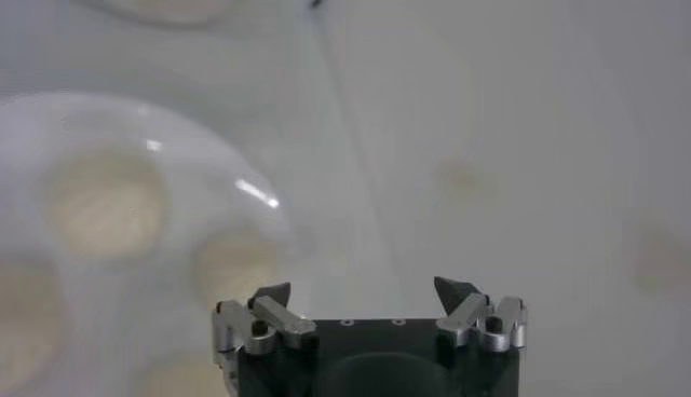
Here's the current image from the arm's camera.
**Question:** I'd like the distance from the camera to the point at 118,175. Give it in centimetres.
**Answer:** 28.7

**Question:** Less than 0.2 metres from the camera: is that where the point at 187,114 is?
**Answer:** No.

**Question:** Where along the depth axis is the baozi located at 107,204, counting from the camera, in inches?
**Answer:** 10.9

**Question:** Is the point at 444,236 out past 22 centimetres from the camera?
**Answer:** Yes.

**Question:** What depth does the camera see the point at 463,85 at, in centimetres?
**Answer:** 47.4

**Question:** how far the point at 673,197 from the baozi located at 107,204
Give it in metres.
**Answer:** 0.526

